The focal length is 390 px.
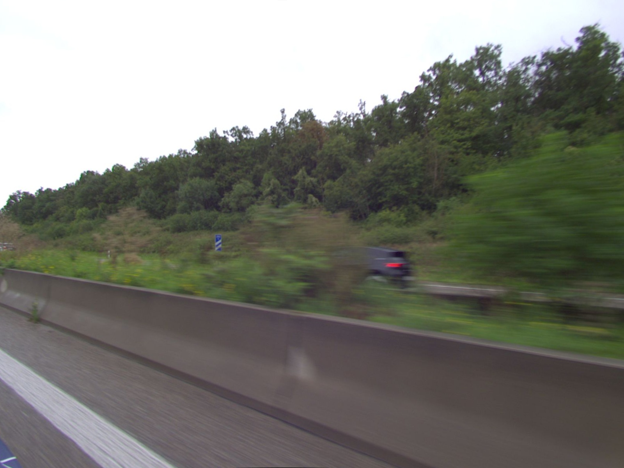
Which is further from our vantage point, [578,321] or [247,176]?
[247,176]

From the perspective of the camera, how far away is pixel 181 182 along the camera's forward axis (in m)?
74.5

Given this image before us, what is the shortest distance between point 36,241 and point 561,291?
1210 cm

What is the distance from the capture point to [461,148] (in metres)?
42.1

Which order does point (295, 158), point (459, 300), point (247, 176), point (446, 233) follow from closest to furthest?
point (459, 300) → point (446, 233) → point (295, 158) → point (247, 176)

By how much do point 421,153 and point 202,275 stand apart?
3821cm

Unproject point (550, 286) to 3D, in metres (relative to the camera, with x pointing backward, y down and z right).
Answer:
(-3.35, 0.42, 1.95)

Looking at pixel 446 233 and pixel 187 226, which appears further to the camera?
pixel 187 226

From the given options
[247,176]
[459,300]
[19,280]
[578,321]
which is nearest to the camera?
[578,321]

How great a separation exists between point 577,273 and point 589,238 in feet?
0.94

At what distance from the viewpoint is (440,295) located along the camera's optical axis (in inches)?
176

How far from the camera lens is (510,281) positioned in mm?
3835

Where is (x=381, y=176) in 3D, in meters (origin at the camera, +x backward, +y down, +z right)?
(-42.80, -6.10, 7.46)

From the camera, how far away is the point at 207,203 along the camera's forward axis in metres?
61.2

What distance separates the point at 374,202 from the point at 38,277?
38.3 meters

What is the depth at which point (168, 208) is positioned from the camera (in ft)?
229

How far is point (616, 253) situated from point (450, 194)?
120ft

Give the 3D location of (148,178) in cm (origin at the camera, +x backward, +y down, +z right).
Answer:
(-7638, -1082, -3300)

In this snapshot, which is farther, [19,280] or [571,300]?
[19,280]

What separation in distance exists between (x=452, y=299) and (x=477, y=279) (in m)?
0.54

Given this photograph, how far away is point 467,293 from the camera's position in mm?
3733

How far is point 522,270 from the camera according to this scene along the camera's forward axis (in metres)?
3.72

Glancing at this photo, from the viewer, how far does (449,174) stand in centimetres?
3816
